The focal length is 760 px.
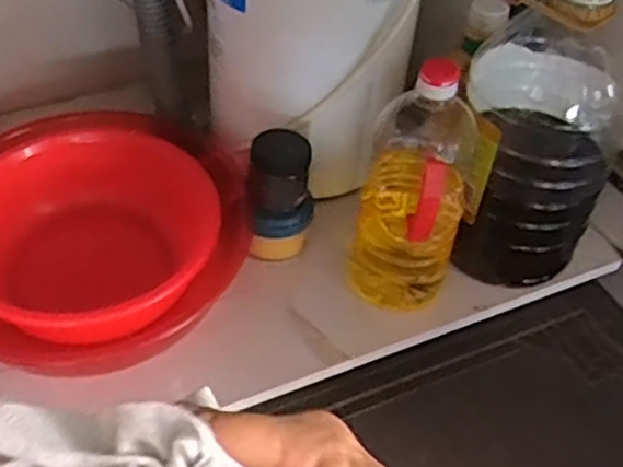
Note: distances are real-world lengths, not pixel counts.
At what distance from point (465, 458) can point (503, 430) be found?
53mm

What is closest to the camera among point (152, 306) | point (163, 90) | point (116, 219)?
point (152, 306)

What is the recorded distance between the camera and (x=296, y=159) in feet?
2.615

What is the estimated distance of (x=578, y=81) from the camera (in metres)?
0.812

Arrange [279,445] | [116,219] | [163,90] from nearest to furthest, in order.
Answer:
[279,445] → [116,219] → [163,90]

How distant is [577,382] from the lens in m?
0.902

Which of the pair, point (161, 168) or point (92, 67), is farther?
point (92, 67)

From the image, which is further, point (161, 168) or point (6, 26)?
point (6, 26)

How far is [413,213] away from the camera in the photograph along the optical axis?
2.474 feet

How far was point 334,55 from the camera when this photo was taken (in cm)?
80.0

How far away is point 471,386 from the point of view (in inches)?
35.90

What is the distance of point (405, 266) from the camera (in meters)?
0.802

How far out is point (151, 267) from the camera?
0.866 meters

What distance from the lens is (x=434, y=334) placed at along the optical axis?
0.877m

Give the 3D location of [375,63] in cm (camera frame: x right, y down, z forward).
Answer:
(6.6, -18.1, 81.5)

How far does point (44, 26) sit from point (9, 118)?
14.5 centimetres

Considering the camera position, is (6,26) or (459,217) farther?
(6,26)

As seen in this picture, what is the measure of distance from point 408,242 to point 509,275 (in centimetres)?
14.8

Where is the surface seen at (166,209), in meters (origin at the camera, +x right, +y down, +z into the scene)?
(-0.163, -0.027, 0.844)

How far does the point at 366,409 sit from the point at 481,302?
181 mm

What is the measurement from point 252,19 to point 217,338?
34.1cm

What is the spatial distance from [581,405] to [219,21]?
22.95 inches

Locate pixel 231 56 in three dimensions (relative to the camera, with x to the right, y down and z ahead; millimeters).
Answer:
(-88, -195, 827)
